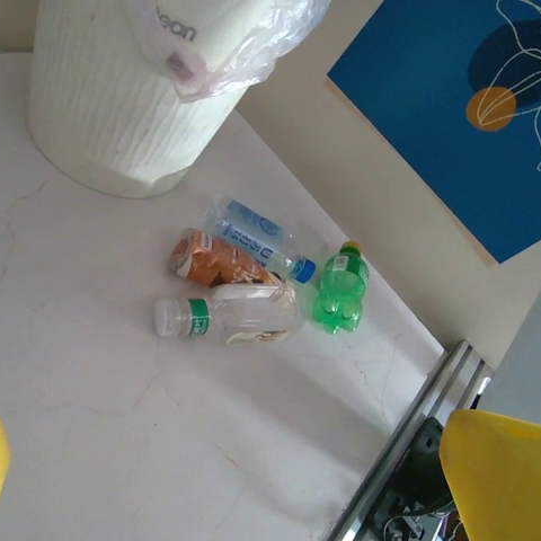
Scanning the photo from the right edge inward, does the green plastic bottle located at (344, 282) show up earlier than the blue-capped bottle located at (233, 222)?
Yes
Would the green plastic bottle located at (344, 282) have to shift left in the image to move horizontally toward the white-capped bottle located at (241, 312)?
Yes
